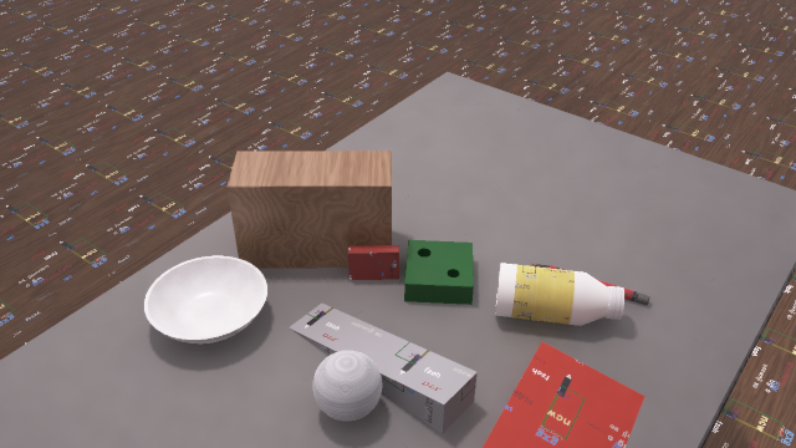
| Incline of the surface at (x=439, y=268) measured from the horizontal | 0° |
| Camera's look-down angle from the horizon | 38° |
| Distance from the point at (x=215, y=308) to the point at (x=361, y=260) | 15 cm |
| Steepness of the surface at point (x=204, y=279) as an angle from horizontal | 47° |
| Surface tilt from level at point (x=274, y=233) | 90° |
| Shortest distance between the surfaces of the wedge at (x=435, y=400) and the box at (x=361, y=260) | 4 cm |
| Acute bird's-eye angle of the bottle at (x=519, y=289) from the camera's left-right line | 10° |
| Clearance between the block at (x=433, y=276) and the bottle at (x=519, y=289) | 2 cm |
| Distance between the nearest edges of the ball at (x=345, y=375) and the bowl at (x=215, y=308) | 9 cm |
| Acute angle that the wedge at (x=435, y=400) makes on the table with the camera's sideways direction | 41° |
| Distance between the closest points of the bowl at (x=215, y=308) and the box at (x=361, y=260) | 8 cm |
